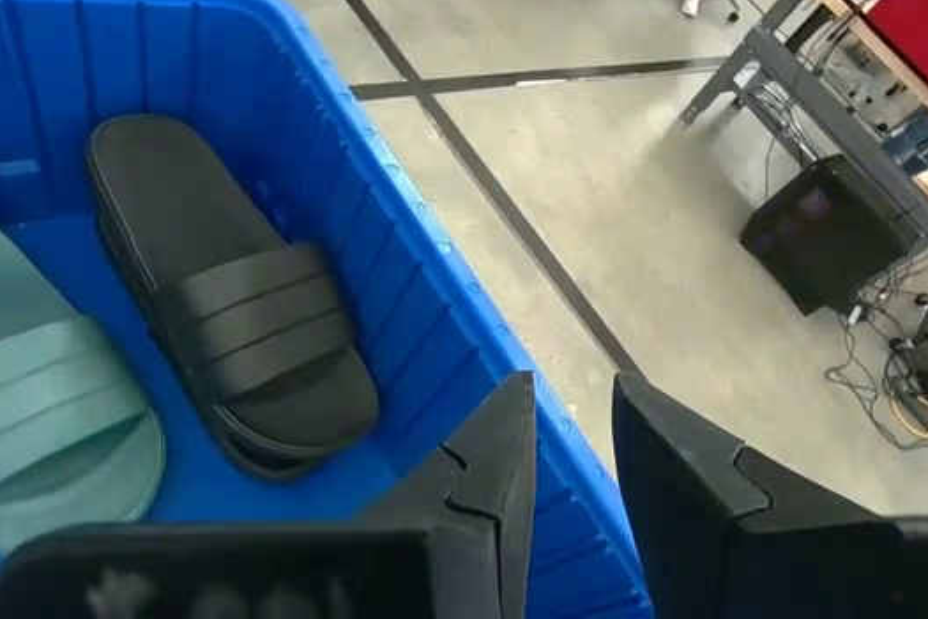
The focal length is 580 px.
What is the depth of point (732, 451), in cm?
7.4
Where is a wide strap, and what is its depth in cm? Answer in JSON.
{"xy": [53, 389], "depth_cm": 34.6}
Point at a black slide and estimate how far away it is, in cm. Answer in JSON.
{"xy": [235, 292], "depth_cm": 35.7}
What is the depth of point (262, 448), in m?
0.371
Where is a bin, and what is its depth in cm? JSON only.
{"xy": [200, 53], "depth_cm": 40.5}
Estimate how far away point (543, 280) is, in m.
1.938
